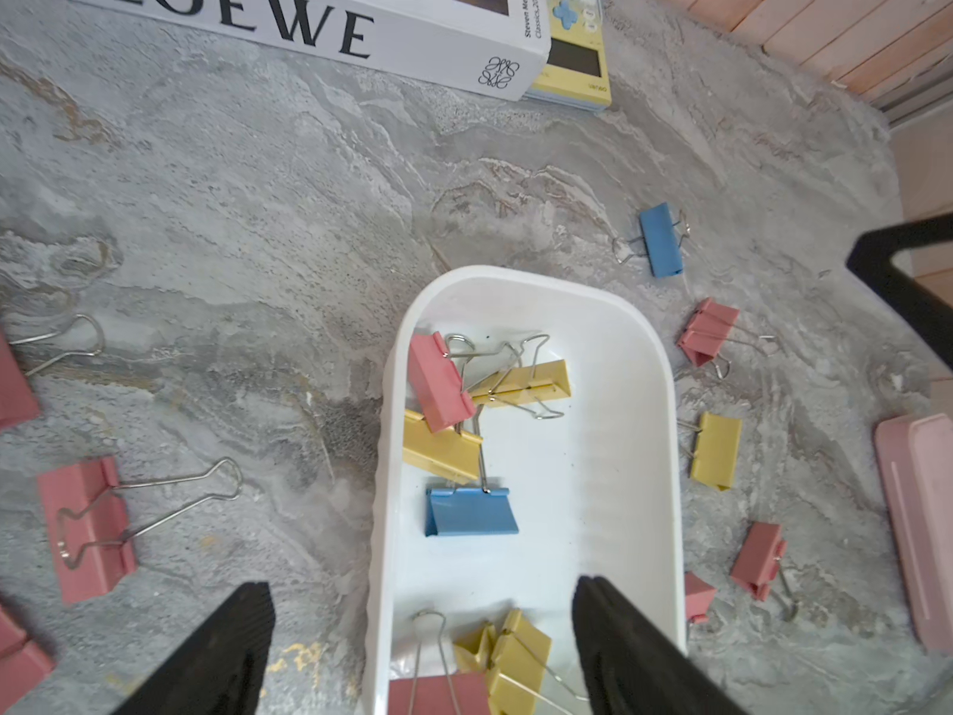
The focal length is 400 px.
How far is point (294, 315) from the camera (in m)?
0.220
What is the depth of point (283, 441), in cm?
21.1
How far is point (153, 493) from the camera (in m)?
0.189
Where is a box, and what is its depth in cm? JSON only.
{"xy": [475, 46], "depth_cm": 24.2}
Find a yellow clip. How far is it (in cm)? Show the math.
Position in the image: (721, 430)
Edge pixels: (711, 486), (721, 416)
Span in the image = sqrt((721 - 711)^2 + (486 - 416)^2) = 71 px
True span: about 5.0 cm
Distance from the camera = focal length * true span / span in the image = 400 * 5.0 / 71 = 28.2 cm
